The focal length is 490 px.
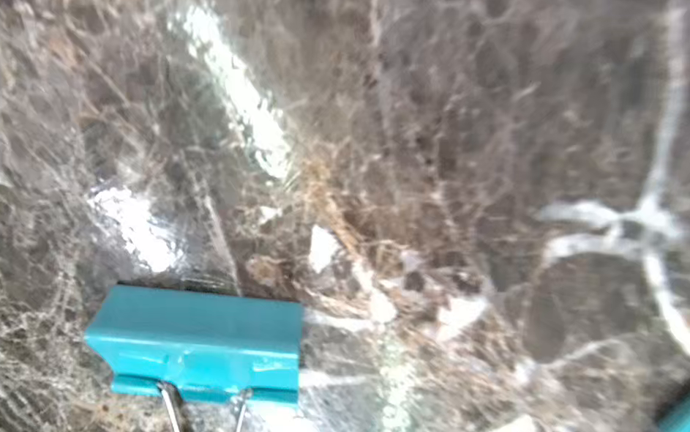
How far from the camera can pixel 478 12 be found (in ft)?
0.370

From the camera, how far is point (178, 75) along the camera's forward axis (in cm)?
11.4

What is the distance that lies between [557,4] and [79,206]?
0.117 m

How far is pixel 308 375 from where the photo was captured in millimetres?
132

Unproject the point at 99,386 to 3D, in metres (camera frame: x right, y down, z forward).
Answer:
(-0.071, 0.046, 0.132)

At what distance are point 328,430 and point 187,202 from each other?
72 millimetres

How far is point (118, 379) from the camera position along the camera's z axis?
124 millimetres

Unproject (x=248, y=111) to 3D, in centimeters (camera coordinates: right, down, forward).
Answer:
(-2.3, -2.2, 11.6)

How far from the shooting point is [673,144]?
4.72 inches

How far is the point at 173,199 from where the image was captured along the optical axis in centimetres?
12.1

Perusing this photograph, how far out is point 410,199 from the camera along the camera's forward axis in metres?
0.122

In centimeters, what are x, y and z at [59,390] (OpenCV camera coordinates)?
(-8.3, 4.7, 13.3)

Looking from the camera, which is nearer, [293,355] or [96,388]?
[293,355]

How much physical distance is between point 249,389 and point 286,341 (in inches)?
0.82

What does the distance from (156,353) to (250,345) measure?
0.023 m

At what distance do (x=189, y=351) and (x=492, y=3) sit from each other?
0.319 feet

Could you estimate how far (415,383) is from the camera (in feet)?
0.438

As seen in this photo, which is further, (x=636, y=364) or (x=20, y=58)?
(x=636, y=364)

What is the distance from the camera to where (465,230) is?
12.4cm
